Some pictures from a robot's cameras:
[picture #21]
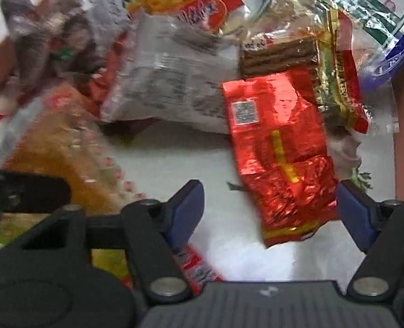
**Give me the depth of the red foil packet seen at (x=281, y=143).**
19.8 cm

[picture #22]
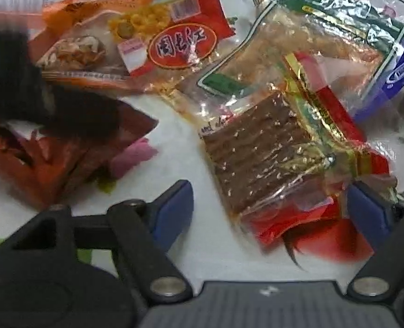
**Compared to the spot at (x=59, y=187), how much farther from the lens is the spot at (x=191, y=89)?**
5.3 cm

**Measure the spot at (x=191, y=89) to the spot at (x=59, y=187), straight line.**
10.7 cm

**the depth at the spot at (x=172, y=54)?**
23.8 cm

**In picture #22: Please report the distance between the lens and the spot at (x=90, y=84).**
22.3 cm

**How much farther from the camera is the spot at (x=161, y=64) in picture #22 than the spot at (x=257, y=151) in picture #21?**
3.4 cm

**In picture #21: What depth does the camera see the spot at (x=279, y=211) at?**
18.6 cm

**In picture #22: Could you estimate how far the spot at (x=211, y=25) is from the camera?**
25.5 cm

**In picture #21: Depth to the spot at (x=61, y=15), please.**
20.2 cm

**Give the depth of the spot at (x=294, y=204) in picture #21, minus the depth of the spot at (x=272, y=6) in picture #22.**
-5.2 cm

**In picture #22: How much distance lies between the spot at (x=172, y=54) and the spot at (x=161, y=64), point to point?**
1.2 cm

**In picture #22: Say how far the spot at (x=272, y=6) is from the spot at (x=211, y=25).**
5.0 cm

